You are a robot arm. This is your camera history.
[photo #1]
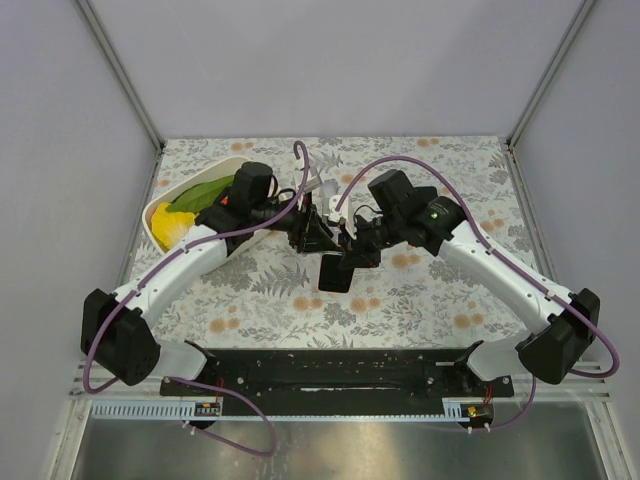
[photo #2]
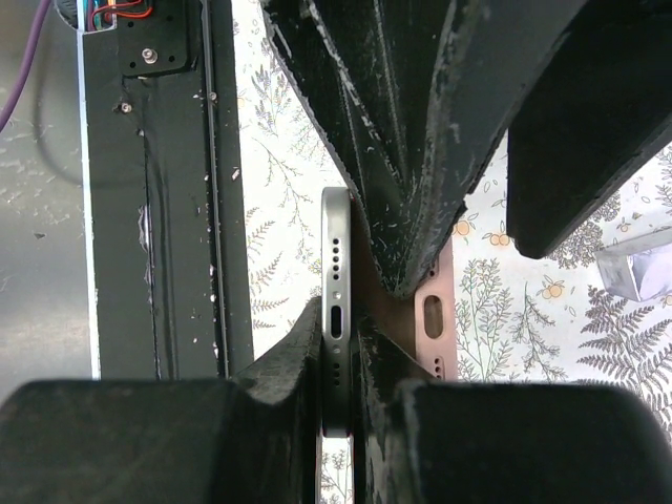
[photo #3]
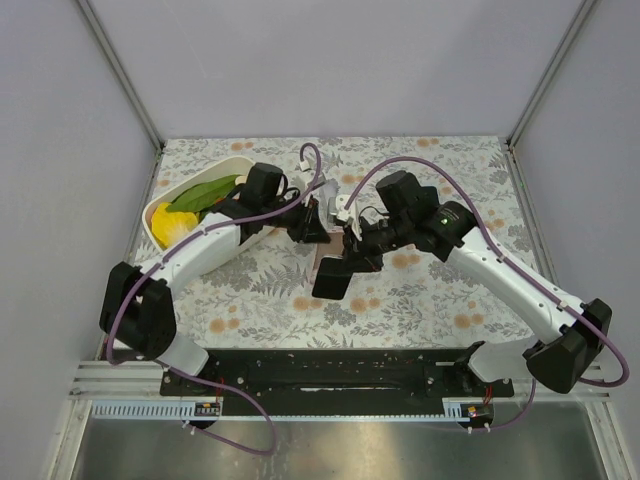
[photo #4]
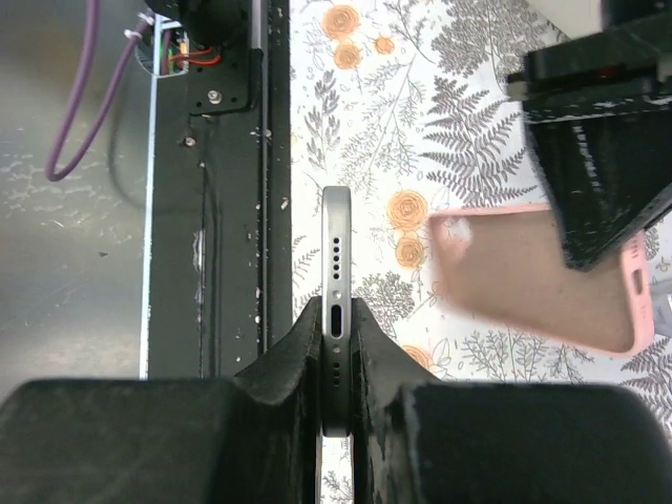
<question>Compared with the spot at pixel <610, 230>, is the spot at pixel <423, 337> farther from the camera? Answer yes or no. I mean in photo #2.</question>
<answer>No.</answer>
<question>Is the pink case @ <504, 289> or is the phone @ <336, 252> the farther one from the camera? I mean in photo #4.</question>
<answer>The pink case, it's more distant.</answer>
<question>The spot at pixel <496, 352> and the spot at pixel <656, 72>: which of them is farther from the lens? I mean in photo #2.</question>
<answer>The spot at pixel <496, 352> lies farther out.</answer>
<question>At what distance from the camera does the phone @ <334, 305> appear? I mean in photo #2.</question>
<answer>It's roughly 10.4 cm from the lens.</answer>
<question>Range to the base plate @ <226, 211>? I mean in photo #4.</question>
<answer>I'd say 42.5 cm.</answer>
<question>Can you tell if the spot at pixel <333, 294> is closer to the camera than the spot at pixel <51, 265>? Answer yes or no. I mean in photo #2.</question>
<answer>Yes.</answer>
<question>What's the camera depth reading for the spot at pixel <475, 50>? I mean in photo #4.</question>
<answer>I'd say 40.1 cm.</answer>
